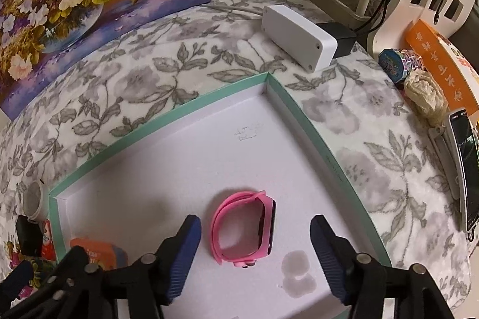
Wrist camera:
How wide is the pink watch near (244,197) where the fingers would close on it?
Answer: Looks like 0.050 m.
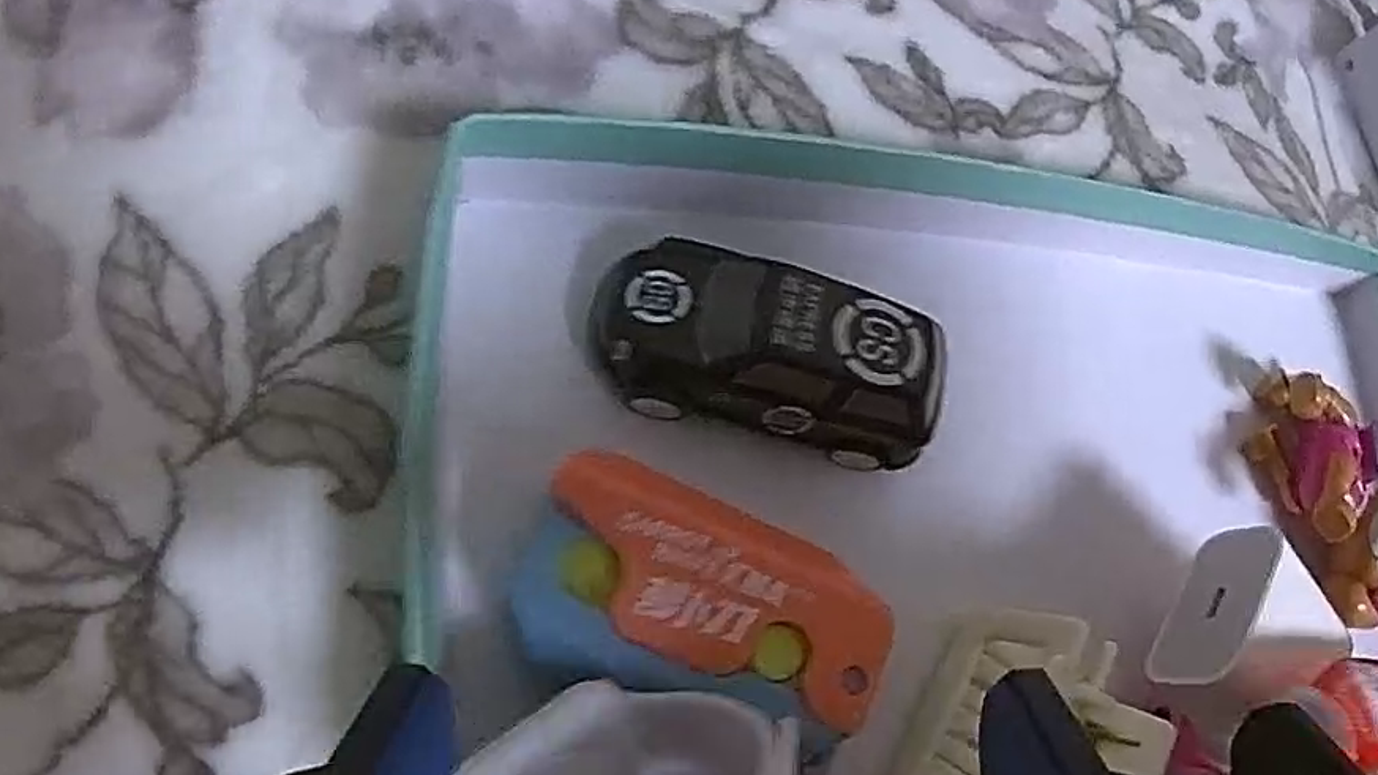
How wide is the black toy car near (834,368) where the fingers would close on it?
Answer: Looks like 0.033 m.
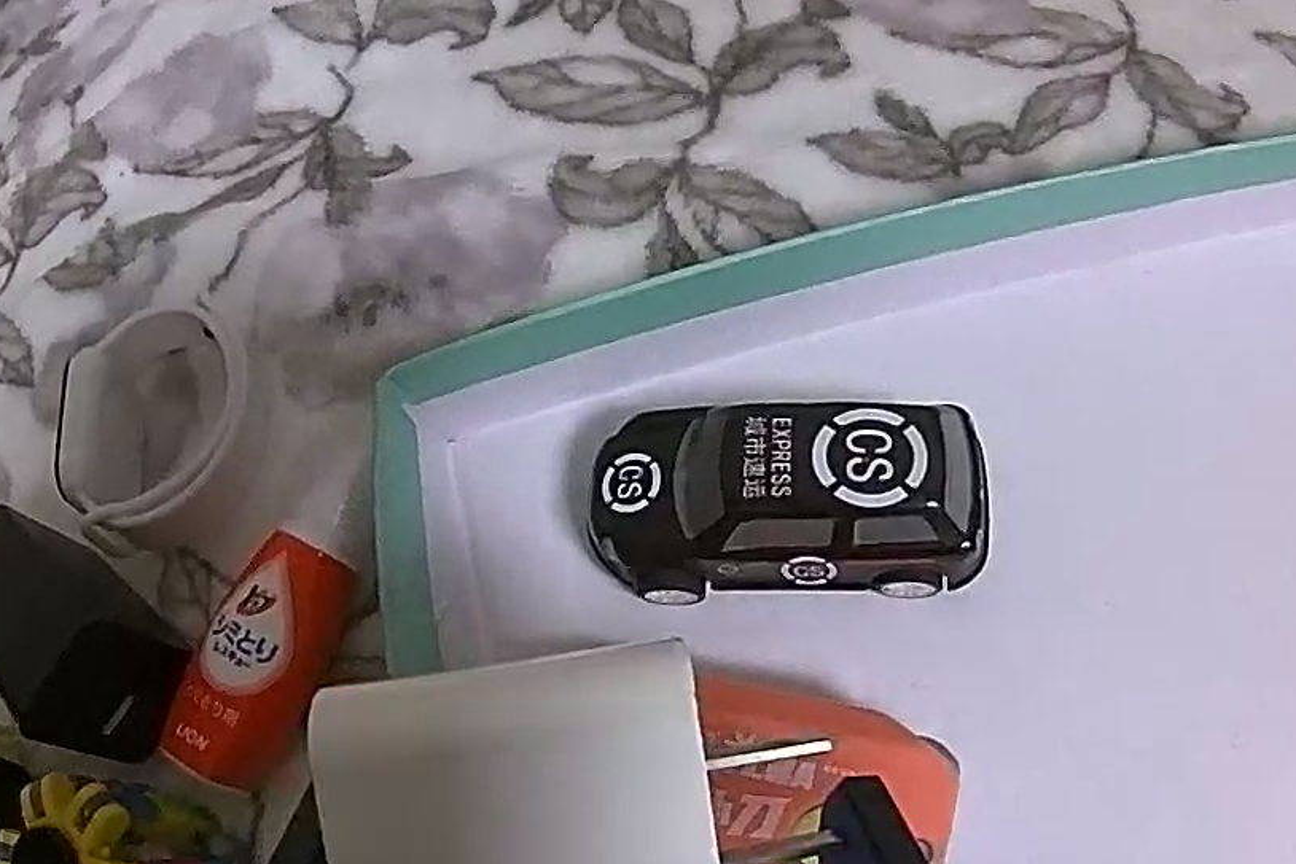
How wide is the glossy black toy car near (765,490) where the fingers would close on it?
Answer: Looks like 0.032 m.
